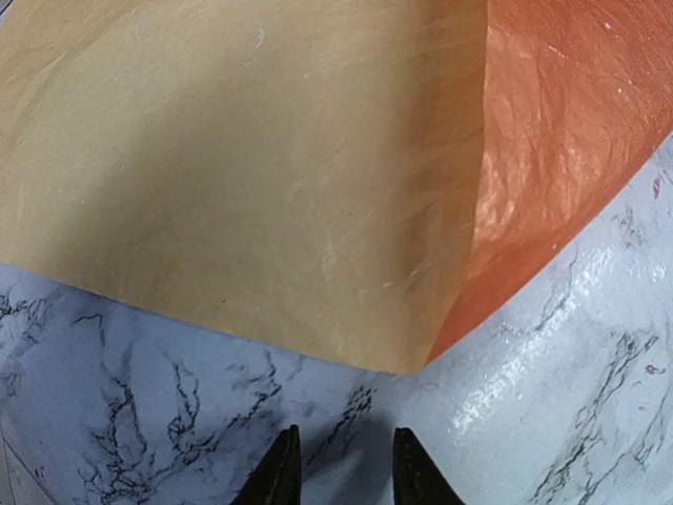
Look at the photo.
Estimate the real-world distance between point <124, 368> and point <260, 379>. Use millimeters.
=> ~51 mm
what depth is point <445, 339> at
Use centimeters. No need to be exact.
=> Looks like 9 cm.
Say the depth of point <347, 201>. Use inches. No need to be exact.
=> 4 in or so.
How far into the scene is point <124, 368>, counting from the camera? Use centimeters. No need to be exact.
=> Roughly 10 cm.
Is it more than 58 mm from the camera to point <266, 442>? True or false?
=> True
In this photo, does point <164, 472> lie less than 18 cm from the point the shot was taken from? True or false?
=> True
